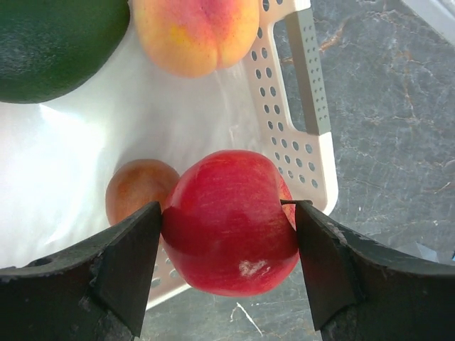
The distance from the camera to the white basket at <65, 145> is 20.8 cm.
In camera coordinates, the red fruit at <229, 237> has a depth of 12.3 cm.
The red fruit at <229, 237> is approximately 6.6 cm in width.
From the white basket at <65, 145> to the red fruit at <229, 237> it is 15.8 cm.
